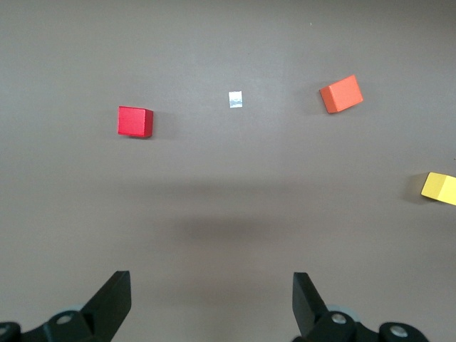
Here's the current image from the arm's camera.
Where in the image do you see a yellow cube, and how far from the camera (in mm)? (439, 188), 524 mm
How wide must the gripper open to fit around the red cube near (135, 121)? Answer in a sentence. The width of the red cube near (135, 121) is 62 mm.
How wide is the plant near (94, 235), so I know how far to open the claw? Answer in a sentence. I can't see the plant here.
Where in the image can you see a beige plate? The camera can't see the beige plate from here.
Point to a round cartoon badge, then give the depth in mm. This image doesn't seem to have a round cartoon badge in it.
